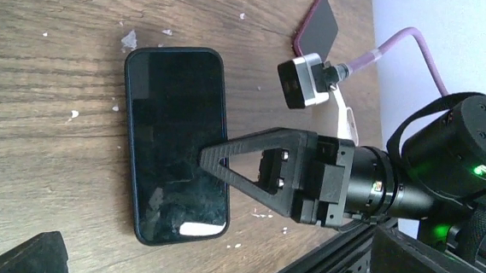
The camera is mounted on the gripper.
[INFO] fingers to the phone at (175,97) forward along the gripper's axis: 17.6 centimeters
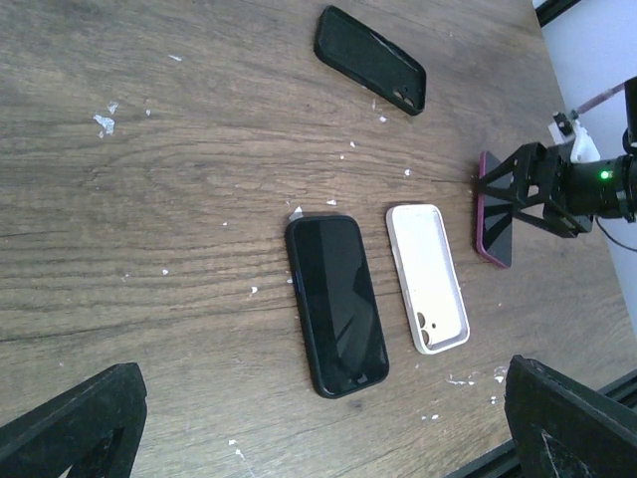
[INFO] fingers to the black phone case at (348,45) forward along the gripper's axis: 41.2 centimeters
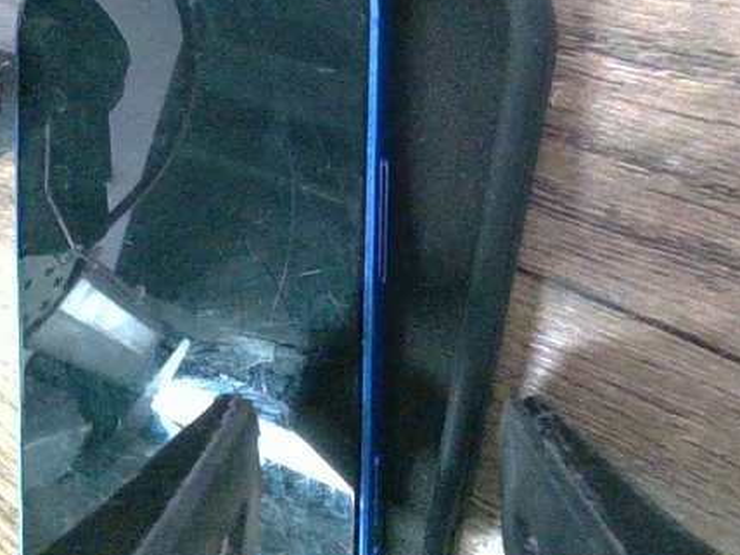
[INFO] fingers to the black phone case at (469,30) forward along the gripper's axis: 2.2 centimeters
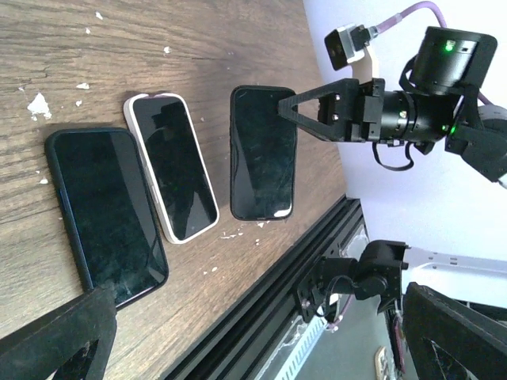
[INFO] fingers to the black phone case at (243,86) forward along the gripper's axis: 28.1 centimeters
